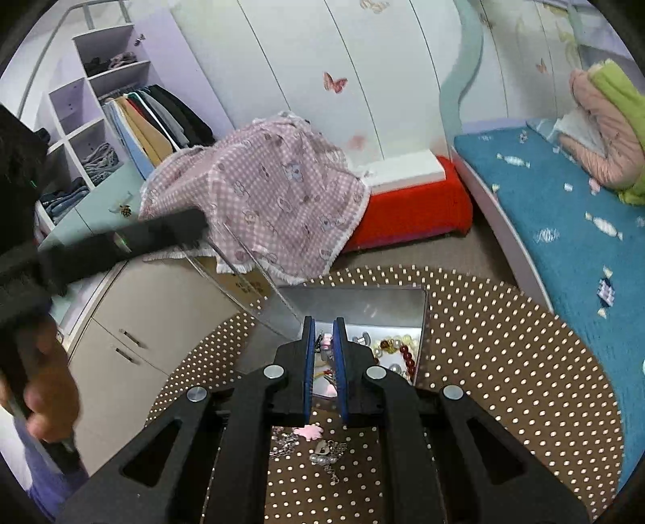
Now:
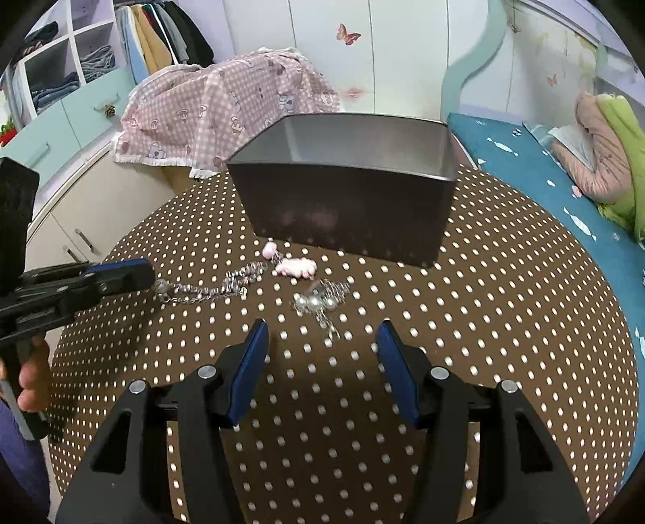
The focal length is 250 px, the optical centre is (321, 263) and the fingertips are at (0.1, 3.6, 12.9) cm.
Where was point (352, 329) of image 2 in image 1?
[348, 475]
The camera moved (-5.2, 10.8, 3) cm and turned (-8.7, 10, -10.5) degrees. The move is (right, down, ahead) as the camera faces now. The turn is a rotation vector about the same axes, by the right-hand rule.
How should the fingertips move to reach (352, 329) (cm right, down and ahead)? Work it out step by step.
In image 1: (348, 475)
Lens distortion: too large to triangulate
Depth by eye ~ 13.7 cm
Right of the camera ~ 1.7 cm
Down from the camera ~ 3.8 cm
From the fingertips = (right, down, depth) - fingertips = (1.7, 3.8, 13.7) - (0.1, 3.6, 12.9) = (1.6, 0.2, 0.8) cm
Is that point where the fingertips would close? maybe
